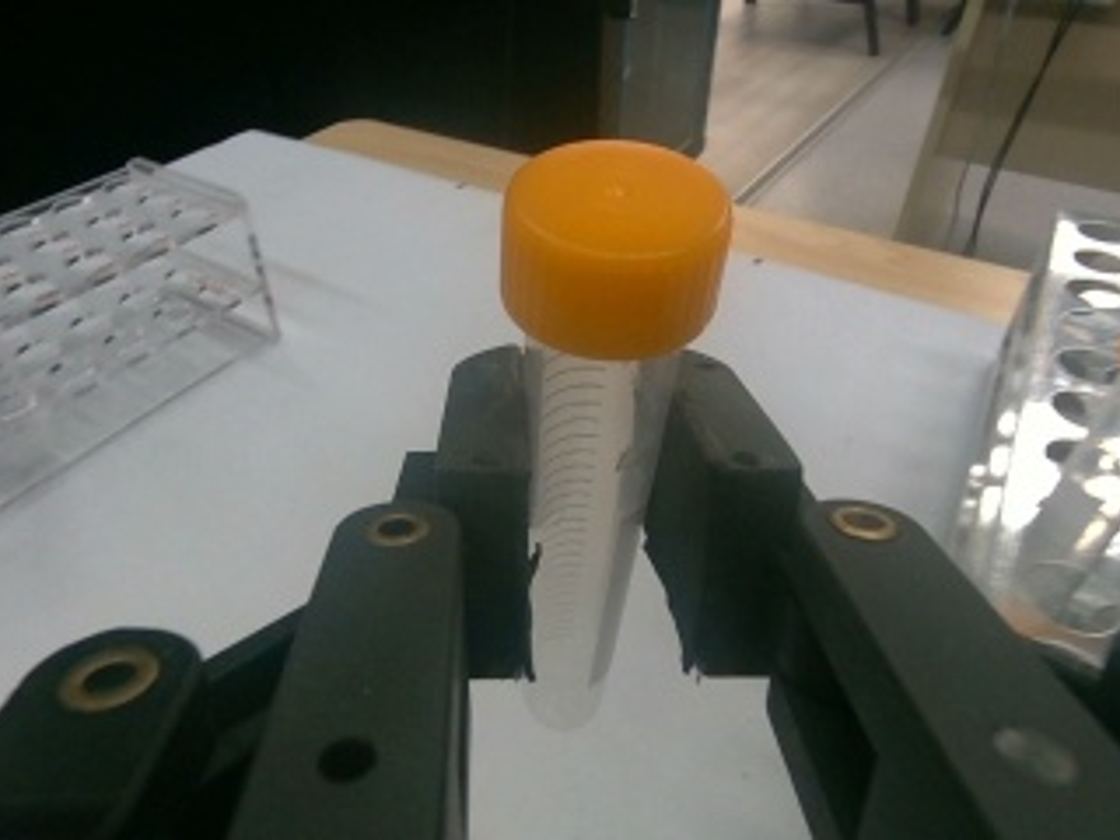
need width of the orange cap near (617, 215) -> Roughly 1.7cm
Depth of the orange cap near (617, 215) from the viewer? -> Roughly 5.8cm
